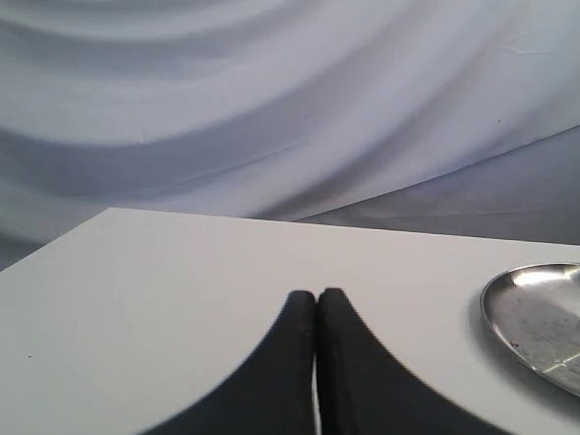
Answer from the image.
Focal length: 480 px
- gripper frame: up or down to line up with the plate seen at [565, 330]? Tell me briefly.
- It's down.
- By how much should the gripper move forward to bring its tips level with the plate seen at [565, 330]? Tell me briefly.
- Around 0.291 m to go.
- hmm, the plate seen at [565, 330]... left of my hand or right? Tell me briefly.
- Right, as far as I can tell.
